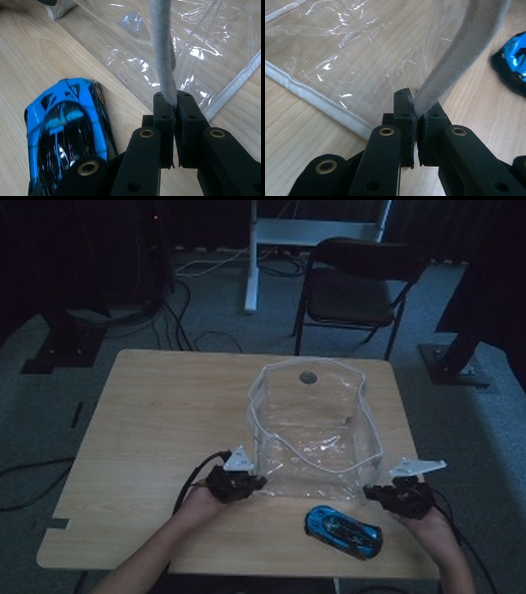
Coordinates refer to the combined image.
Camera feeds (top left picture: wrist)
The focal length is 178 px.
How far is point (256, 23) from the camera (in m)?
0.20
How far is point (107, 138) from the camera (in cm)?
14.2
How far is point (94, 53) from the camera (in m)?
0.21
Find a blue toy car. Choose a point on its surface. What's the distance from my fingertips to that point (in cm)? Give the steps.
Where the fingertips would meet: pixel (167, 108), depth ≈ 11.2 cm
Blue toy car: pixel (64, 132), depth ≈ 14.1 cm
Ahead = object depth - fingertip depth = 14.1 - 11.2 = 2.9 cm
Right of the fingertips ≈ -8.0 cm
Down from the fingertips ≈ 2.1 cm
Total distance = √(ahead² + right² + down²) = √(2.9² + (-8.0)² + 2.1²) = 8.8 cm
